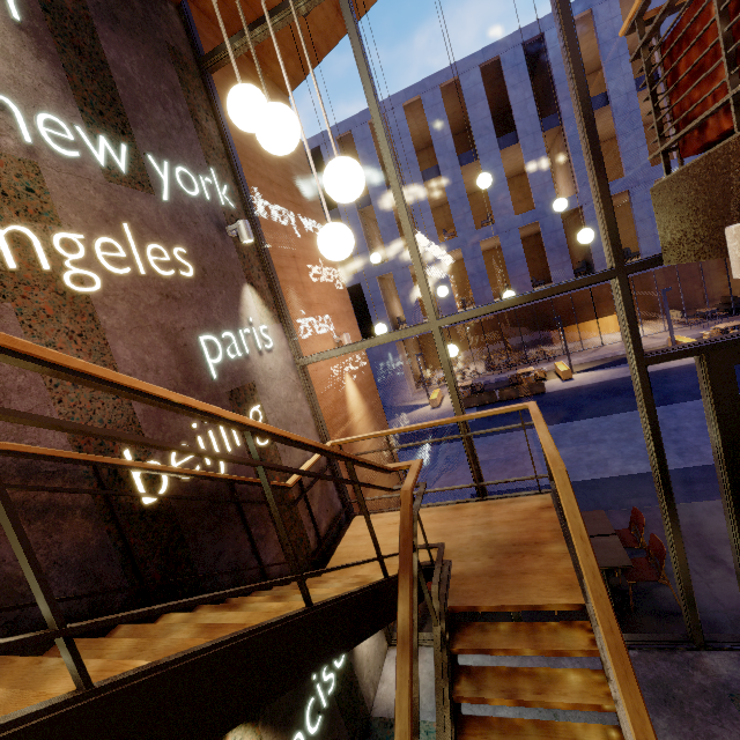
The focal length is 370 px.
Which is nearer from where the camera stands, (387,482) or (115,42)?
(115,42)

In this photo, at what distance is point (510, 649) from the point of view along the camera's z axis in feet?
9.48

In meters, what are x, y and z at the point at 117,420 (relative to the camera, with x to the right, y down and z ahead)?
(-1.84, 0.37, 2.69)

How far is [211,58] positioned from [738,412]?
730 centimetres

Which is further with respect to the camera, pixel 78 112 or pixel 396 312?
pixel 396 312

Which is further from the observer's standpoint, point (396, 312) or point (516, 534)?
point (396, 312)

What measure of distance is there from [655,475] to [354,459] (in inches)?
144

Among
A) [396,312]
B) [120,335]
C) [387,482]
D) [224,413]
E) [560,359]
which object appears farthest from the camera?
[396,312]

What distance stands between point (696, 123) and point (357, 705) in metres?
6.47

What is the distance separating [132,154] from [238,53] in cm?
242

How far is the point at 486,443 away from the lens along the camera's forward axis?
43.1 feet

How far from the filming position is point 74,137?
2.92 meters

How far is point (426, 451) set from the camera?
46.1 feet

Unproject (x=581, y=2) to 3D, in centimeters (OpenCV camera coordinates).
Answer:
(943, -1640, 1653)

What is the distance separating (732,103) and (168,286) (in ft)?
13.3

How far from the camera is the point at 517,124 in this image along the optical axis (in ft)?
59.7

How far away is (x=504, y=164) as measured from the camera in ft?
70.6

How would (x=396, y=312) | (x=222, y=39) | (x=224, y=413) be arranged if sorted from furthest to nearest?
1. (x=396, y=312)
2. (x=222, y=39)
3. (x=224, y=413)

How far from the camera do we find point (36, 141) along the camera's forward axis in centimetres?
264

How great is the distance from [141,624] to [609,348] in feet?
75.1

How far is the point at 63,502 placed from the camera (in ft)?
7.43

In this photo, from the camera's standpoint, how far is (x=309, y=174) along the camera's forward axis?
7.43 metres

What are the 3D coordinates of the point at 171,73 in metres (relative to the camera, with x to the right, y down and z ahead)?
(-2.25, -3.37, 4.20)
